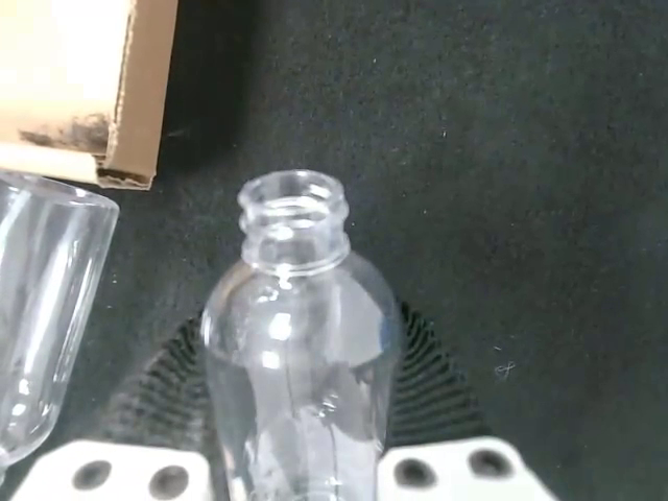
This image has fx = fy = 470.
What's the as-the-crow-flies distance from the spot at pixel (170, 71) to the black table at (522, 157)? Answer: 135 mm
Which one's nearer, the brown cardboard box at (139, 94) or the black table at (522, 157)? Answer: the brown cardboard box
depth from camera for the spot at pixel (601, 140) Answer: 185 mm
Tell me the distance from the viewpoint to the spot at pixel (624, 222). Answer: 189 mm
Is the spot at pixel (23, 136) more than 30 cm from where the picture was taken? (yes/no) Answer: no
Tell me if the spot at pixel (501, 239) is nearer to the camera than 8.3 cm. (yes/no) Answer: no
